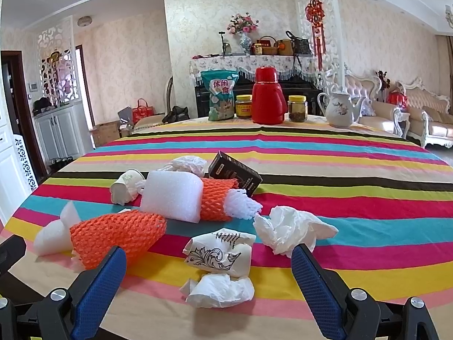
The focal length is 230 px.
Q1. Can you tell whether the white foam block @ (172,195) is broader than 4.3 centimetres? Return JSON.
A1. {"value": true}

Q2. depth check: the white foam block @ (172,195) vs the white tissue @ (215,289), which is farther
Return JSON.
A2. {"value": "white foam block"}

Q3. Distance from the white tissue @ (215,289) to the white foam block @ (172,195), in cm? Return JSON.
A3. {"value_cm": 14}

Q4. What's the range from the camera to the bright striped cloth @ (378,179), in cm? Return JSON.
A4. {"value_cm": 39}

